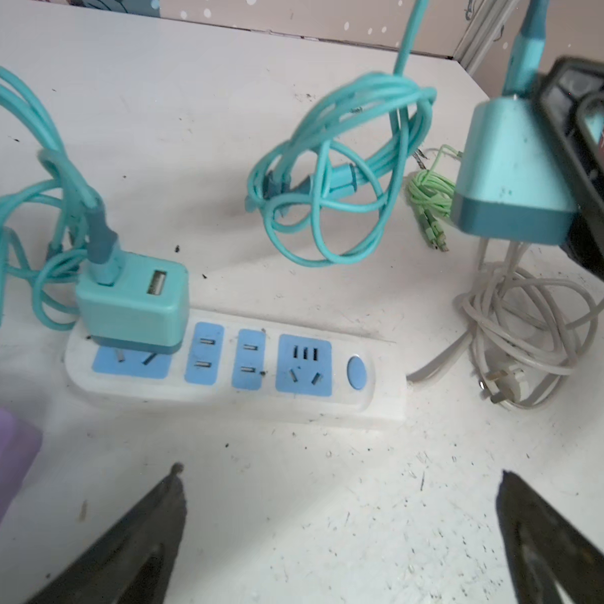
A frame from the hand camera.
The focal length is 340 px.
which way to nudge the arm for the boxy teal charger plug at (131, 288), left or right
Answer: Left
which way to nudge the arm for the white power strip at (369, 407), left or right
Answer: Right
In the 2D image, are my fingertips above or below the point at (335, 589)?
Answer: Above
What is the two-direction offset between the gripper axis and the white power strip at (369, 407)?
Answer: 1.9 cm right, 6.2 cm down
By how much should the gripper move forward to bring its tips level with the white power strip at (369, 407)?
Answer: 9.3 cm
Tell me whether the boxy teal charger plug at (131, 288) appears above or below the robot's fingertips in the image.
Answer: Above
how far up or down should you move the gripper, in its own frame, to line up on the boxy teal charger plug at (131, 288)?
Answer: 2.6 cm up
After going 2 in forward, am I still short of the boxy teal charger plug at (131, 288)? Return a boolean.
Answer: True
